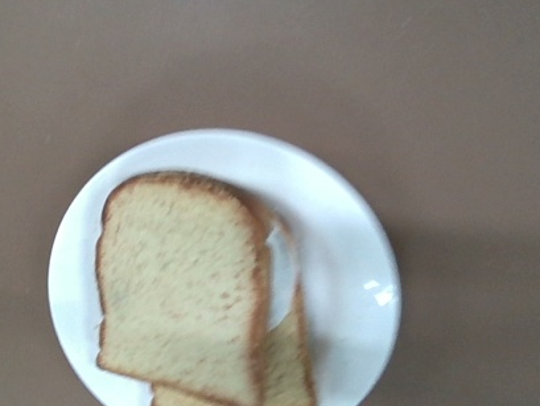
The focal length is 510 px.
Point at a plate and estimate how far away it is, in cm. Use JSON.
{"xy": [350, 278], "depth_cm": 31.8}
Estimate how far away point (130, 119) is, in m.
0.334
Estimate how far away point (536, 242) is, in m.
0.317
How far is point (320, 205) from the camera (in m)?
0.305
